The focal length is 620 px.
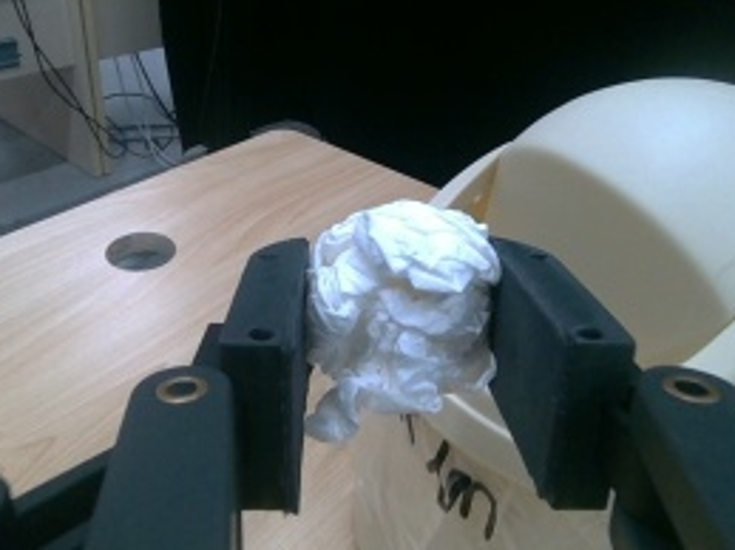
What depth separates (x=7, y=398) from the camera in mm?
321

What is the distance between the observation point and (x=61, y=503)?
6.3cm

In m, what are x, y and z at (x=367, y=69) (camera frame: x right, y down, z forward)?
(-0.002, -0.441, 1.307)

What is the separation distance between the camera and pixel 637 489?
7.2 cm

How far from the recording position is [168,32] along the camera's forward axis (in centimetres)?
135.0

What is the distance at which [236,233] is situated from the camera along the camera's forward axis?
47.6 centimetres

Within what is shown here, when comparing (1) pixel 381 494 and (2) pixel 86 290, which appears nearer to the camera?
(1) pixel 381 494

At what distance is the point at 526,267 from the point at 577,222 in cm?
10.3

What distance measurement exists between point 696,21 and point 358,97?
69.0 cm

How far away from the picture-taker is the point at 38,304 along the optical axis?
38.3cm

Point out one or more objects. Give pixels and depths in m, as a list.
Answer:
- crumpled tissue ball [404,301]: 0.094 m
- domed swing lid [671,208]: 0.166 m

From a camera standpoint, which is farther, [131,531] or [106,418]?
[106,418]

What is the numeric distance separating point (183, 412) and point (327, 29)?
139.6 centimetres

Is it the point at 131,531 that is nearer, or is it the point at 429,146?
the point at 131,531

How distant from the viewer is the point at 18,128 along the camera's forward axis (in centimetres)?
186.3

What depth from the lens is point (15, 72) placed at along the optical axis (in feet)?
4.475

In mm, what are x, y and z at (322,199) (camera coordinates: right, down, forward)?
(-40, -65, 532)
